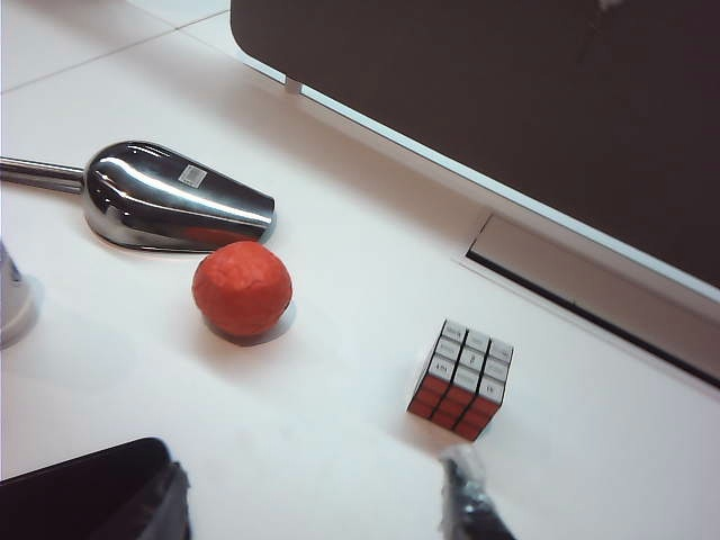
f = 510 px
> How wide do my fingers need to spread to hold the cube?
about 59 millimeters
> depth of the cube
about 369 millimeters
